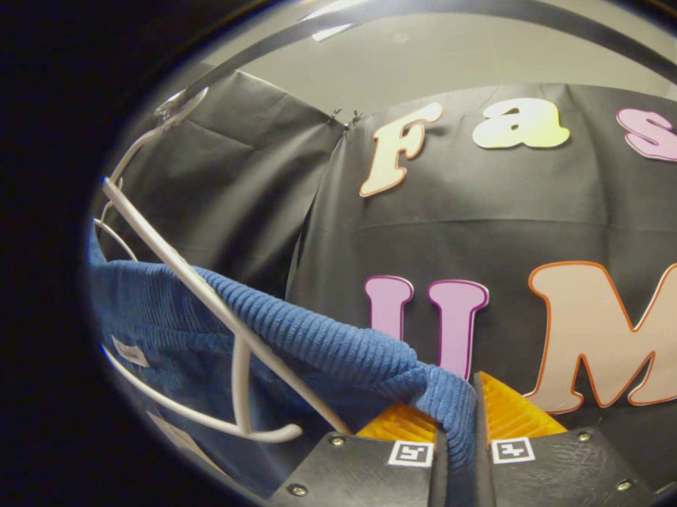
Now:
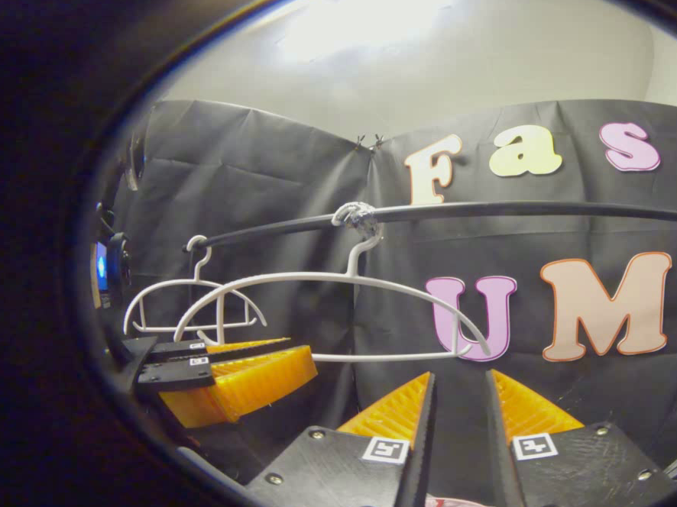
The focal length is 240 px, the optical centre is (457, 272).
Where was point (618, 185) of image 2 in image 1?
[642, 173]
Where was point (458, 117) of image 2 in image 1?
[449, 93]
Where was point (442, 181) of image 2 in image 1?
[409, 152]
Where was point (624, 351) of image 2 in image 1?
[636, 401]
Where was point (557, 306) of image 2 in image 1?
[549, 333]
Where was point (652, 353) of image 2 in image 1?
[670, 402]
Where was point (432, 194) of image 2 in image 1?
[394, 167]
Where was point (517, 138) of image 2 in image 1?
[513, 110]
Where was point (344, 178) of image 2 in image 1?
[303, 149]
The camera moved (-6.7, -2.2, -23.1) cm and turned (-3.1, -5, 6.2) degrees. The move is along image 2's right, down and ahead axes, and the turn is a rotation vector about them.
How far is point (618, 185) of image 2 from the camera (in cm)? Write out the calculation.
Match in image 1: (642, 173)
Lens distortion: too large to triangulate
Estimated depth ≈ 55.0 cm
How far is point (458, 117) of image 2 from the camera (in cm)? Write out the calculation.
Match in image 1: (449, 93)
Lens distortion: too large to triangulate
Estimated depth ≈ 83.7 cm
